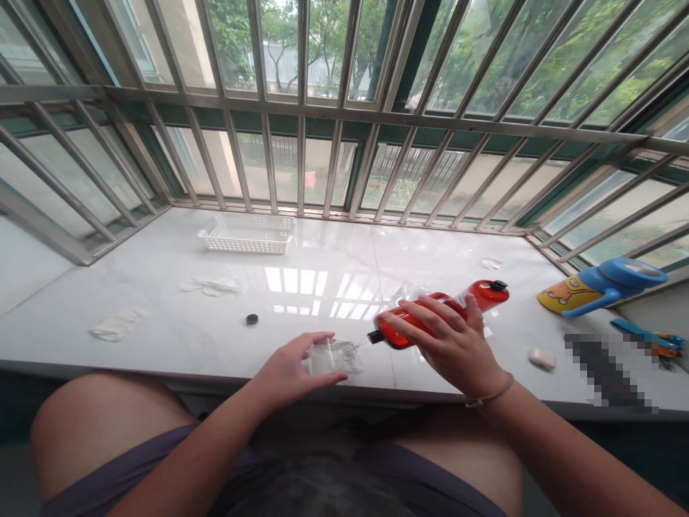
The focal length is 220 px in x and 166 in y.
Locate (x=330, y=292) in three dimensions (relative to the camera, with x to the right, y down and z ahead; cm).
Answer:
(-10.5, 32.0, 159.0)

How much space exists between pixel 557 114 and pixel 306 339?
95.3 centimetres

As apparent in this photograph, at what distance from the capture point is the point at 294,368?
325 millimetres

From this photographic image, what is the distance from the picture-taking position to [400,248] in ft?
3.327

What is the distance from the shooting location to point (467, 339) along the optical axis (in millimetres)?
308

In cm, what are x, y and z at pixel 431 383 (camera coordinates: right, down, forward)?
(16.6, 32.1, 45.4)

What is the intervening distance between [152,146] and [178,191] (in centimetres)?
20.2

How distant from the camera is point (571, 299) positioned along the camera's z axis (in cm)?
59.5

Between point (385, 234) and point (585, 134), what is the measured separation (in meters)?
0.610

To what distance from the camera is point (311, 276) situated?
124.3 centimetres

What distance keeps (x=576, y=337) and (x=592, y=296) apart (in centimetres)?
13.6

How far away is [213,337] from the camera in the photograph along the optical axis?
0.441 metres

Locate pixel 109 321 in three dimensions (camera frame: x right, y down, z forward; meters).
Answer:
(-0.497, 0.177, 0.429)

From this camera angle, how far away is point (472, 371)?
0.298 metres

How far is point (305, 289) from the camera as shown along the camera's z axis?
1.364 metres

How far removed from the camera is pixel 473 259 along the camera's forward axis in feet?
3.410
